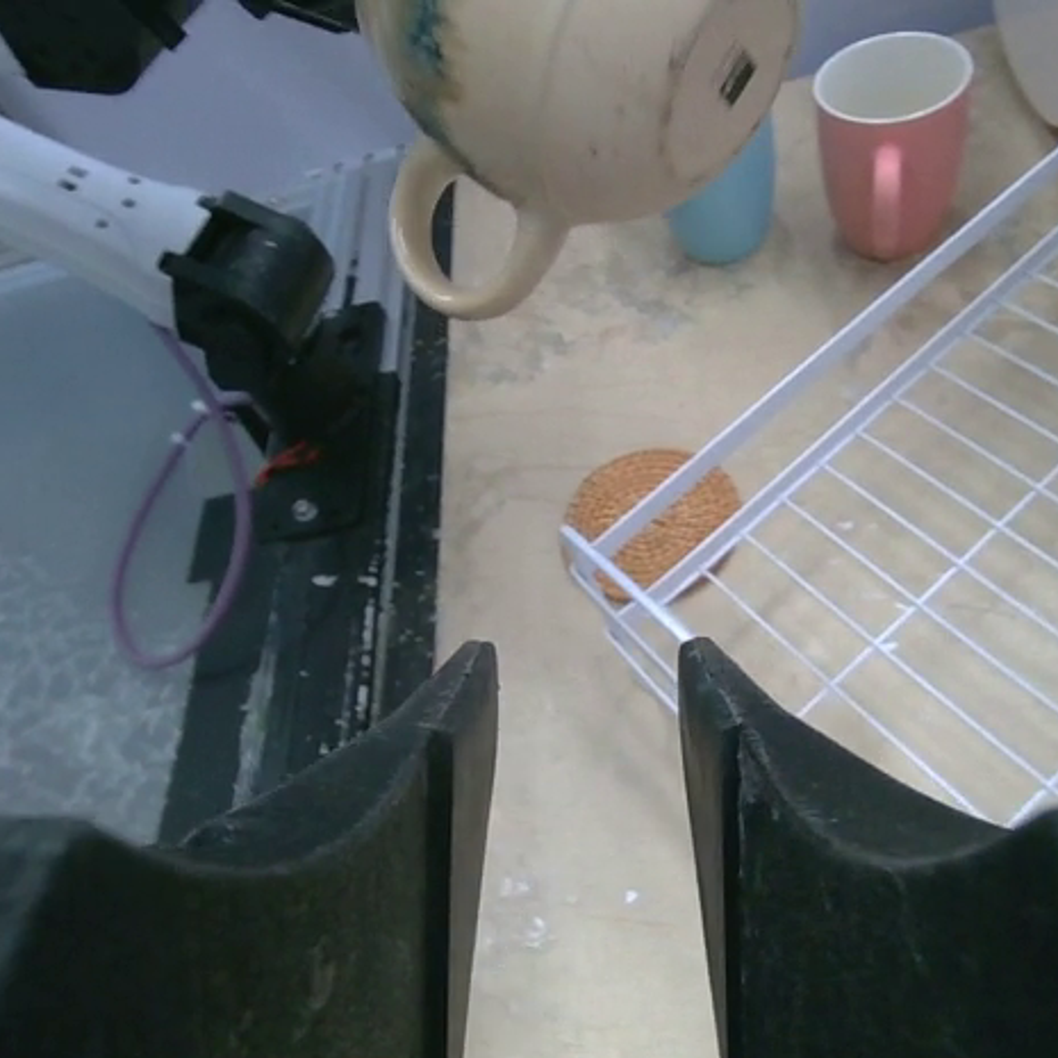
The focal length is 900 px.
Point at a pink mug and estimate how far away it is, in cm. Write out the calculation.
Location: (893, 89)
Edges: (820, 146), (963, 146)
Apparent size = 963 - 820 = 143 px
Physical size ≈ 7.7 cm
Depth = focal length × physical size / apparent size = 900 × 7.7 / 143 = 48.5 cm
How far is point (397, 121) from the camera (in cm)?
74.0
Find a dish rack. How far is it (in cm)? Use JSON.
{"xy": [1020, 574], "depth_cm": 41.9}
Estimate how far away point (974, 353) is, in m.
0.496
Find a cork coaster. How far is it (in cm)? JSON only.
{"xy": [620, 483], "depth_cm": 50.7}
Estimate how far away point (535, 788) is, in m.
0.429
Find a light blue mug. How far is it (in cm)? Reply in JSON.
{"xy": [722, 226], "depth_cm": 55.7}
